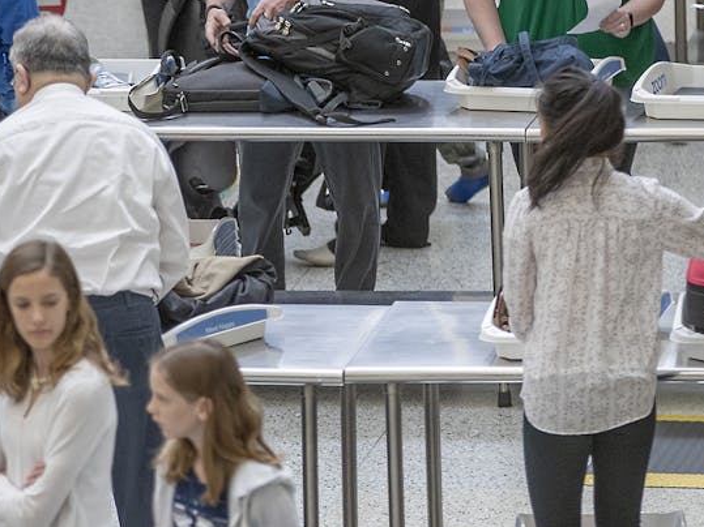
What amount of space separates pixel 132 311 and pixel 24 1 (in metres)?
3.43

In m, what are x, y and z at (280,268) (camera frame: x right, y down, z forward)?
(-0.23, 0.01, 16.83)

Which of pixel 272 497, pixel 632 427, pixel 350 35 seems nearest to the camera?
pixel 272 497

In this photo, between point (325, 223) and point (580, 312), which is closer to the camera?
point (580, 312)

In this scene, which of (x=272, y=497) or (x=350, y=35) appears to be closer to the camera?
(x=272, y=497)

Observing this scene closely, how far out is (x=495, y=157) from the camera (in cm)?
1599

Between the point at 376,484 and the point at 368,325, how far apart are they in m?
1.73

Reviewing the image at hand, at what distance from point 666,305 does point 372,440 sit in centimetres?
266

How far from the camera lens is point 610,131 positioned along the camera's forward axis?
11.1 meters

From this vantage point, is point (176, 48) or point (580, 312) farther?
point (176, 48)

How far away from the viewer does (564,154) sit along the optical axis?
36.5 ft

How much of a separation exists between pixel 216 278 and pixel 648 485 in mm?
2062

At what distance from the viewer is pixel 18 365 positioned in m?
10.2

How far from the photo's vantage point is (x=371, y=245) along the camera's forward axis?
16517mm

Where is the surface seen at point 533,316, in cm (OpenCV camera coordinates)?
(40, 12, 1146)

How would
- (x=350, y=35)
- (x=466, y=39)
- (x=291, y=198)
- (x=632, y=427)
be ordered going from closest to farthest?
(x=632, y=427) < (x=350, y=35) < (x=291, y=198) < (x=466, y=39)

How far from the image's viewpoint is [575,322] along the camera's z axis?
37.0 ft

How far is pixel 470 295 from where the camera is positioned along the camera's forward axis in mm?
14889

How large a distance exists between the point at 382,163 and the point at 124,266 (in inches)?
275

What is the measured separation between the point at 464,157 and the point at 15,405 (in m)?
10.2

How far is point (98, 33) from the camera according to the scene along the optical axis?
2514 cm

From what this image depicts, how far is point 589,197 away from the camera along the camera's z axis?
36.7 feet

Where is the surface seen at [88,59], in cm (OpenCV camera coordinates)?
(-61, -47, 1206)
